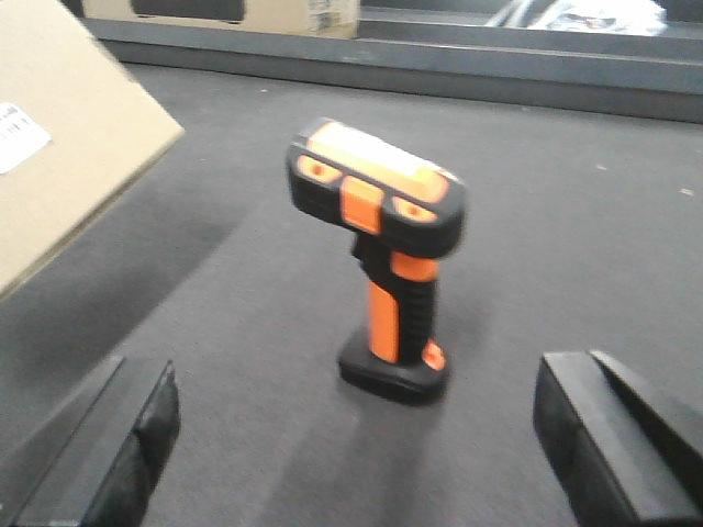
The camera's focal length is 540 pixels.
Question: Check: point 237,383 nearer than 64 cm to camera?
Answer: yes

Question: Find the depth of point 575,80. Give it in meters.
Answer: 0.785 m

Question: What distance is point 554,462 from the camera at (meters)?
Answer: 0.099 m

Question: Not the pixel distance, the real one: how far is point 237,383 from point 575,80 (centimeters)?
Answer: 65.2 cm

